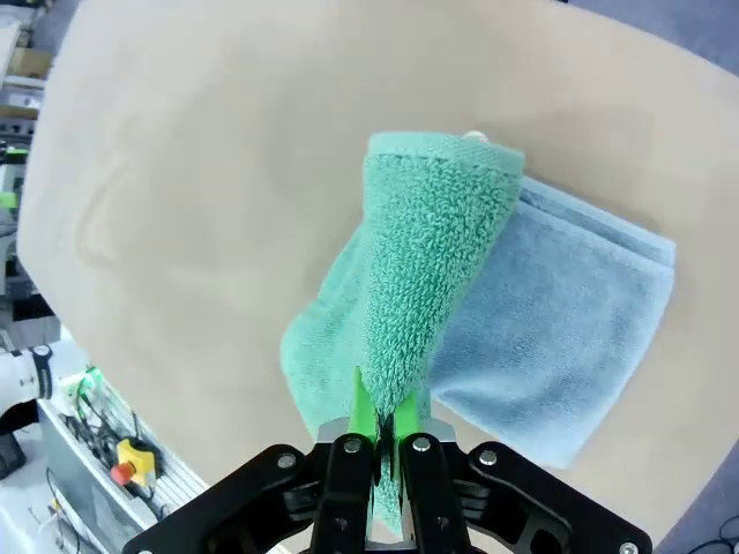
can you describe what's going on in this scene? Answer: a black gripper is holding a green towel over a beige tabletop, with a folded blue towel lying next to it. off to the left there's some equipment with cables and a yellow box with a red button.
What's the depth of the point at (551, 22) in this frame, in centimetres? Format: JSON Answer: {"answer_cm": 25.4}
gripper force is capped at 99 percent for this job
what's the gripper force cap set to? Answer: 99 percent
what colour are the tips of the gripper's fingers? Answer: they're bright green.
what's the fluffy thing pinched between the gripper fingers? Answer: a small towel
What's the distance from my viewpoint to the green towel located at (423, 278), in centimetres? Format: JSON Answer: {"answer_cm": 13.5}
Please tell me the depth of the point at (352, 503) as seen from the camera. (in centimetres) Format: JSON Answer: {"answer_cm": 8.6}
